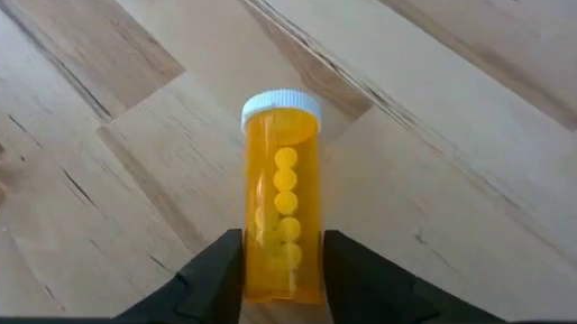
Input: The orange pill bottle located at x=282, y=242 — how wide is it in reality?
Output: Just about 2.1 centimeters.
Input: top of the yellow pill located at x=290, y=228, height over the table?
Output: Its top is 2.4 centimeters up.
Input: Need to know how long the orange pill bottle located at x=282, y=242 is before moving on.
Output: close to 6.0 centimeters
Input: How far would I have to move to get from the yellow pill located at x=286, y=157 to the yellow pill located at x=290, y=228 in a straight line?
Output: Around 2.0 centimeters.
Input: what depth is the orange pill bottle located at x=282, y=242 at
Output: Looks like 9.7 centimeters.
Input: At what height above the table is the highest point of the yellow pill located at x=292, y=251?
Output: It reaches 2.3 centimeters.
